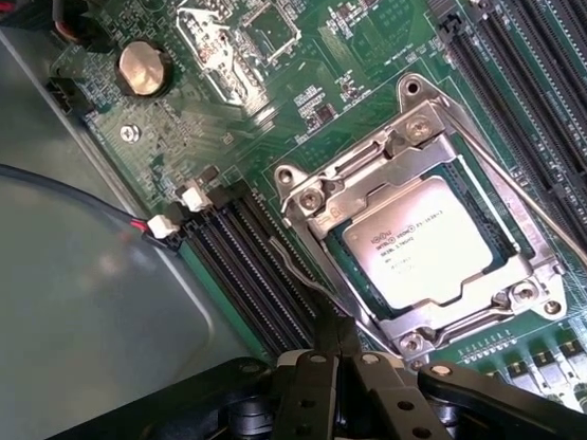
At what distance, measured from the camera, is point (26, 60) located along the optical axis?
0.17m

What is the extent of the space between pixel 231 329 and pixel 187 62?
115 millimetres

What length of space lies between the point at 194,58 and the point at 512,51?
0.367 feet

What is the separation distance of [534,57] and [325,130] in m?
0.07

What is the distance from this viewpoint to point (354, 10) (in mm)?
140

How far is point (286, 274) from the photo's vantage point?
17.4 centimetres

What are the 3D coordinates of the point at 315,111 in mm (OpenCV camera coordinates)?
(8, -40, 153)

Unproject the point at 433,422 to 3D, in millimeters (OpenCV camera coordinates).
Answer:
(26, 38, 77)

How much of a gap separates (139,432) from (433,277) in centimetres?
11.0

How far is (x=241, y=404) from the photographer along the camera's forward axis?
0.10m

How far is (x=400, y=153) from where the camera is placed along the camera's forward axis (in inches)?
5.59

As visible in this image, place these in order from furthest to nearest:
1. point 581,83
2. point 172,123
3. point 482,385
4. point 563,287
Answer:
point 172,123
point 563,287
point 581,83
point 482,385

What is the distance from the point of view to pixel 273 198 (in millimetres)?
168

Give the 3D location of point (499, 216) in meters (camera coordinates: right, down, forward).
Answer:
(0.072, -0.001, 0.143)

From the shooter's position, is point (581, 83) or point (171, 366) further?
point (171, 366)

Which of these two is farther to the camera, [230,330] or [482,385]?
[230,330]

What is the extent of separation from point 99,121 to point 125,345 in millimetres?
96

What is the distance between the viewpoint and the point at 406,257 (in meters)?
0.15

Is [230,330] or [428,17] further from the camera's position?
[230,330]

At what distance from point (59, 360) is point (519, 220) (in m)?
0.15

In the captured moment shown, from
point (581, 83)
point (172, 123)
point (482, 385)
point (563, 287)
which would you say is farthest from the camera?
point (172, 123)

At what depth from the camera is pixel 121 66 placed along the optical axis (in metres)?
0.16

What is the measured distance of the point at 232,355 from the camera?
0.18 m
